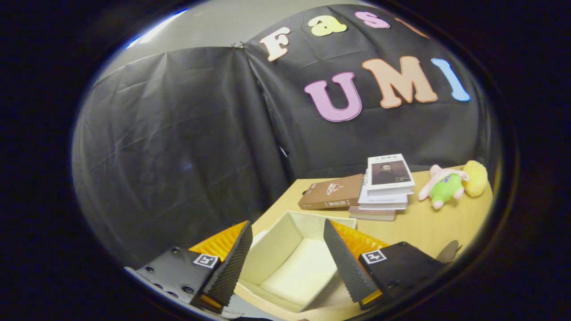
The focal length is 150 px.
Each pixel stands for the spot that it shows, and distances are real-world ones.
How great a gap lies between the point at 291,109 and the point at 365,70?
22.89 inches

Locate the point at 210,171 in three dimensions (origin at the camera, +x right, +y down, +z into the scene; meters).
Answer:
(-0.410, 0.031, 0.689)

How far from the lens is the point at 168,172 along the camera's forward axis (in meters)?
0.521

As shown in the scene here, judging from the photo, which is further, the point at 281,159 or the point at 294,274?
the point at 281,159

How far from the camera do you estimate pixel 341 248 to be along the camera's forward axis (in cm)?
8.7

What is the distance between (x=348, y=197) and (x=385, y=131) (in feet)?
1.657

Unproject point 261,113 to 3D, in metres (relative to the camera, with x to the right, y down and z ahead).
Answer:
(-0.191, -0.416, 0.926)

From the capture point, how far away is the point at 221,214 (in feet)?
2.270

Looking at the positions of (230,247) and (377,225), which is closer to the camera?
(230,247)

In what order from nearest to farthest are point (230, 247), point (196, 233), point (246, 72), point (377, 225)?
point (230, 247)
point (377, 225)
point (196, 233)
point (246, 72)

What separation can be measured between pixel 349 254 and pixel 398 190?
43.1 cm

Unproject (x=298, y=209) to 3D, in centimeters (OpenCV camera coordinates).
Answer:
(4.4, 22.8, 64.9)

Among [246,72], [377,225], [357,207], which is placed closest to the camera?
[377,225]

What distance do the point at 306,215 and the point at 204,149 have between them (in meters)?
0.635

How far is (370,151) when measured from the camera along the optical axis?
0.776 meters

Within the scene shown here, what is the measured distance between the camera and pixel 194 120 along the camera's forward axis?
63.6cm

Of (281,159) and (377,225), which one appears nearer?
(377,225)

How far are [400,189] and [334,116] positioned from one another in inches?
24.60

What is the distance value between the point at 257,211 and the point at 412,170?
967 mm

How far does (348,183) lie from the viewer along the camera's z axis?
1.898ft

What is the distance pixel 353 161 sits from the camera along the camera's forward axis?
864mm

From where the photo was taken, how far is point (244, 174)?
0.833 metres

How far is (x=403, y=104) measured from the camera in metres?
0.512
